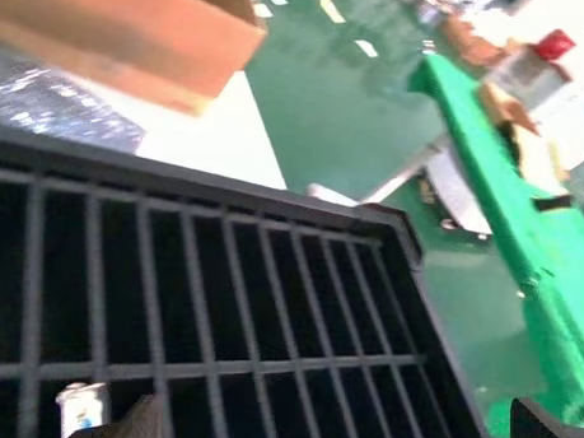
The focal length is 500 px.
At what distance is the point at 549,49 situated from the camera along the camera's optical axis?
726.3cm

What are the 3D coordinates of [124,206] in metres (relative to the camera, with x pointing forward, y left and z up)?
(0.399, 0.134, 0.010)

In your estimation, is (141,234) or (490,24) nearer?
(141,234)

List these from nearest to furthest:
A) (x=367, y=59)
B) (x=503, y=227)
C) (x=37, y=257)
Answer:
1. (x=37, y=257)
2. (x=503, y=227)
3. (x=367, y=59)

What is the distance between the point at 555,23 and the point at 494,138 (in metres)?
6.857

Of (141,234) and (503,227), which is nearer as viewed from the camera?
(141,234)

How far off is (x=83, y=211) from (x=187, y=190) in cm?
8.6

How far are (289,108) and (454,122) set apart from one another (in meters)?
1.140

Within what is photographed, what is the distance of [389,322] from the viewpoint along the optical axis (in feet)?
1.694

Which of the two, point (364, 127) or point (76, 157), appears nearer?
point (76, 157)

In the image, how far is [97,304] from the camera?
0.337m

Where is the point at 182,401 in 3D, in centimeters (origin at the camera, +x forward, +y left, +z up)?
(36.2, 7.9, -13.1)

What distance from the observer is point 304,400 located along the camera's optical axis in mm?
393

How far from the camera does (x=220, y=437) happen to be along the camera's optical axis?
33.5 cm

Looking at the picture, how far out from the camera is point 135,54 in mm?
588

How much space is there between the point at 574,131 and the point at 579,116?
7.3 centimetres

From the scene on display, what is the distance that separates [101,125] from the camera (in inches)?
22.57

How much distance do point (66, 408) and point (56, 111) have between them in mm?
381

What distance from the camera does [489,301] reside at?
2.472m

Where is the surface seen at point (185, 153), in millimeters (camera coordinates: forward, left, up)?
(643, 138, 85)

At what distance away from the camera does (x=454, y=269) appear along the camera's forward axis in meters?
2.451

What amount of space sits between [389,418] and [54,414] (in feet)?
0.935

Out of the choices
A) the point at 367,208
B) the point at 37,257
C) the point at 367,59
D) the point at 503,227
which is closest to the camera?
the point at 37,257
